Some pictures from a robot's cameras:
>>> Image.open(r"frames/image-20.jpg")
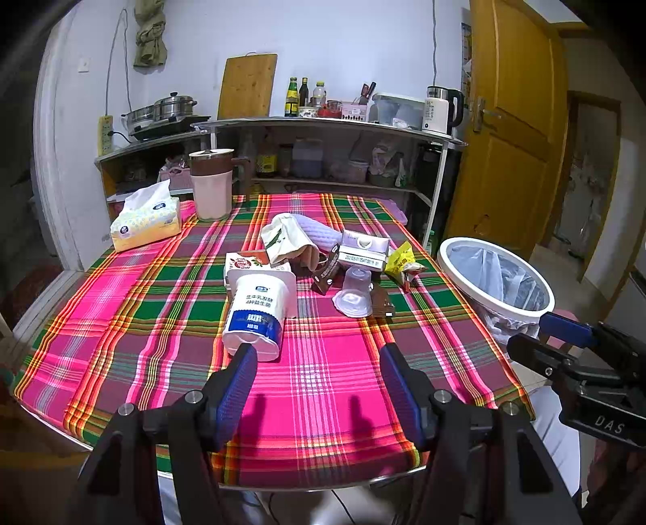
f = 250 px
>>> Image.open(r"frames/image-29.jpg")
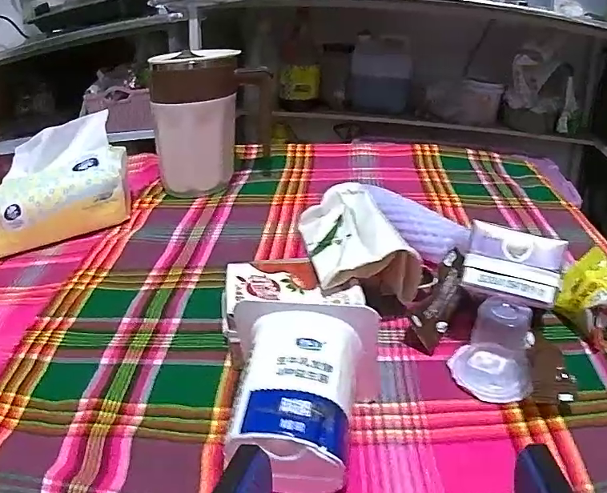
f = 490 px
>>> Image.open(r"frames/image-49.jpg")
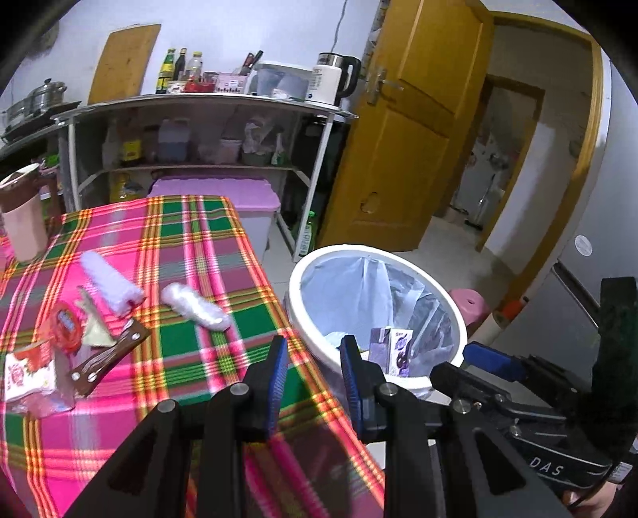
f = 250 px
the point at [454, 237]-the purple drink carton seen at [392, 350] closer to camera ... the purple drink carton seen at [392, 350]
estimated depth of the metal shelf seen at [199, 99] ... 59 centimetres
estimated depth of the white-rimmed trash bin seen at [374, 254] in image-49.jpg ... 39 centimetres
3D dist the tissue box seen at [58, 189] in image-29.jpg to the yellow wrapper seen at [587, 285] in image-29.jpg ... 41 centimetres
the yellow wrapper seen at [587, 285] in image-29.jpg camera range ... 26 centimetres
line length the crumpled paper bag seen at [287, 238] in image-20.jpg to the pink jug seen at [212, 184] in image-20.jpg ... 24 centimetres
